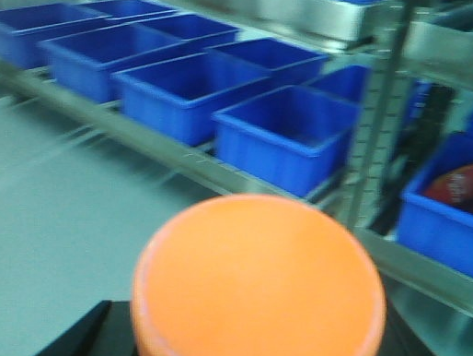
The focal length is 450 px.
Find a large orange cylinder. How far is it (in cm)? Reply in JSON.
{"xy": [257, 292], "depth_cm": 9.0}
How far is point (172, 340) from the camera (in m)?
0.08
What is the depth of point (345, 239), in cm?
10.0
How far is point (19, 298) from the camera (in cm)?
148.4
